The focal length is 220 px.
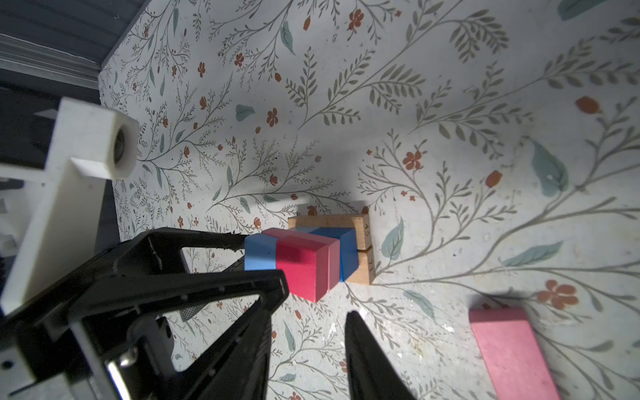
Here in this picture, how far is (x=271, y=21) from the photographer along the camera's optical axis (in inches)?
8.84

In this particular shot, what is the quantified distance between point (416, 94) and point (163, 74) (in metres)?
0.374

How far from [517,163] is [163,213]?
1.498 ft

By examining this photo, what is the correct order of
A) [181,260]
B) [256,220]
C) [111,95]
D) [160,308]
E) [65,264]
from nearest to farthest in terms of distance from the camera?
[160,308] → [65,264] → [181,260] → [256,220] → [111,95]

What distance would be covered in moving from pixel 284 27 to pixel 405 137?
15.4 centimetres

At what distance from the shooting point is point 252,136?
9.92 inches

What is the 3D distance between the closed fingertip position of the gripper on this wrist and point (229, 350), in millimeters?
41

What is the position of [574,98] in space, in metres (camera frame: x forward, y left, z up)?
(0.117, -0.140, 0.047)

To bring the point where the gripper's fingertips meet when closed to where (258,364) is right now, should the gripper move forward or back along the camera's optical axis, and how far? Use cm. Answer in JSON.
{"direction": "back", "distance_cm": 2.5}

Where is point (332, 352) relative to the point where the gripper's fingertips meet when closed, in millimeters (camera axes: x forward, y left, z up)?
(121, -24, -91)

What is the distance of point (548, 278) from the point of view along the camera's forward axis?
12.9cm

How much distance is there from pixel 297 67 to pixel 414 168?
0.138 meters

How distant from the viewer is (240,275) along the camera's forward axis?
10.7 cm

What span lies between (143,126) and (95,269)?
1.242 feet

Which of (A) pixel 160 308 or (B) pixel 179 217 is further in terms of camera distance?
(B) pixel 179 217

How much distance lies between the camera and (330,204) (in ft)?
0.668

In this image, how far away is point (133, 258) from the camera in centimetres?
12.9

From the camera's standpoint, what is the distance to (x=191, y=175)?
328 millimetres

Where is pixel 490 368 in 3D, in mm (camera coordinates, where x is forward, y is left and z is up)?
(135, -110, -98)

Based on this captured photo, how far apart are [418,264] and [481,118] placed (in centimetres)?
10.0

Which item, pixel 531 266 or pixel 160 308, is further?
pixel 531 266

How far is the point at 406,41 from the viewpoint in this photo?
159mm

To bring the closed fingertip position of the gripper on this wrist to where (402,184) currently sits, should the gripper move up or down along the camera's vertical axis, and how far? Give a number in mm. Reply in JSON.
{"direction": "up", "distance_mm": 58}

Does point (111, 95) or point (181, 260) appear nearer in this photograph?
point (181, 260)

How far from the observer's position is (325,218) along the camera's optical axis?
19.1cm

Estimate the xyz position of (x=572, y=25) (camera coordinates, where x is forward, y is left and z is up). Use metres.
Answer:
(0.116, -0.136, 0.082)

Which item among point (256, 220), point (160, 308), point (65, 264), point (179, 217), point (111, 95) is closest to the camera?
point (160, 308)
